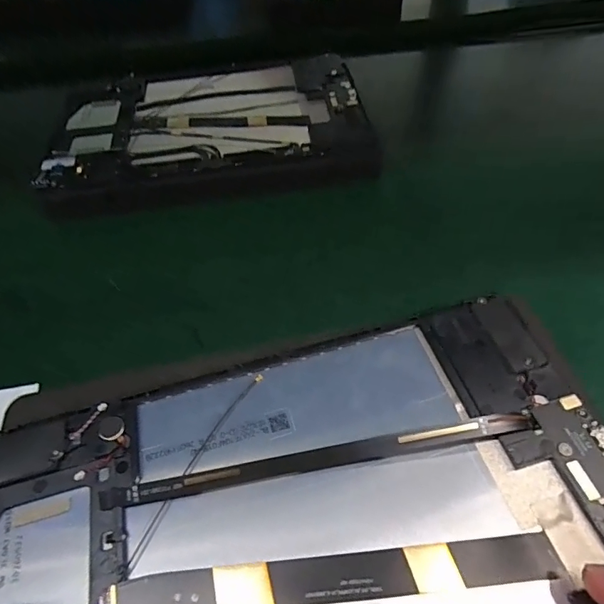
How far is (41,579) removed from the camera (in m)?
0.15

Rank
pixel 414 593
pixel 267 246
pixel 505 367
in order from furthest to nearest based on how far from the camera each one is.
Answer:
pixel 267 246 → pixel 505 367 → pixel 414 593

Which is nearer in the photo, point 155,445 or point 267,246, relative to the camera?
point 155,445

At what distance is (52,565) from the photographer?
0.15 metres

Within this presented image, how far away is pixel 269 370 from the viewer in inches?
7.66

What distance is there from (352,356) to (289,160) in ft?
0.55

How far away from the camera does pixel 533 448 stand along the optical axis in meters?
0.16

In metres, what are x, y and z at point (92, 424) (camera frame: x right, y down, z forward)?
(-0.086, 0.050, 0.177)

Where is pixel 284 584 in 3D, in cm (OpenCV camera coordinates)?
(-0.6, 9.4, 14.5)

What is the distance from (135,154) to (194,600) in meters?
0.29

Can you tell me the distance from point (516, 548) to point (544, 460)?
0.03m

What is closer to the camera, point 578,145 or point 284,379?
point 284,379

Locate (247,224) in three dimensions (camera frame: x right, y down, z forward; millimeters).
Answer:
(-37, -53, 296)

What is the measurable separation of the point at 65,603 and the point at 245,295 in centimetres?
18.8

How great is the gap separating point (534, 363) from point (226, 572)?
14.4 centimetres

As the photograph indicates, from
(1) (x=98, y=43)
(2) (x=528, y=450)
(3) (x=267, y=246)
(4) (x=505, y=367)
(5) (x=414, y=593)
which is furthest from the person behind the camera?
(1) (x=98, y=43)

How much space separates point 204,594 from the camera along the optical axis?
0.469ft

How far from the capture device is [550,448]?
0.532ft

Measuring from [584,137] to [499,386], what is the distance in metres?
0.55

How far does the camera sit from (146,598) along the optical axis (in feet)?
0.47

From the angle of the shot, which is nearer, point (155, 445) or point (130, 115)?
point (155, 445)

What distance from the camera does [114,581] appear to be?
14.6 cm

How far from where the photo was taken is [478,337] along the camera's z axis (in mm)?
191
